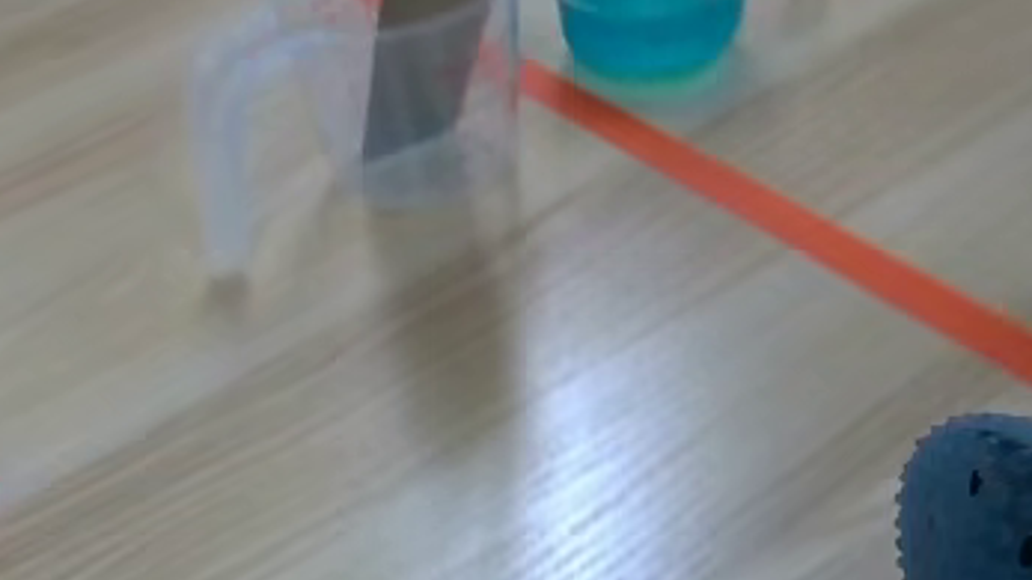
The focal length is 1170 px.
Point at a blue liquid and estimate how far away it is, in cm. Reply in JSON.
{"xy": [649, 7], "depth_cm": 46.9}
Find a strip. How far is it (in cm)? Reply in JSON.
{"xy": [893, 281], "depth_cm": 38.9}
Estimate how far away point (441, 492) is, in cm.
35.9
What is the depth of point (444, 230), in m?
0.448
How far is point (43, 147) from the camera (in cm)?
54.0
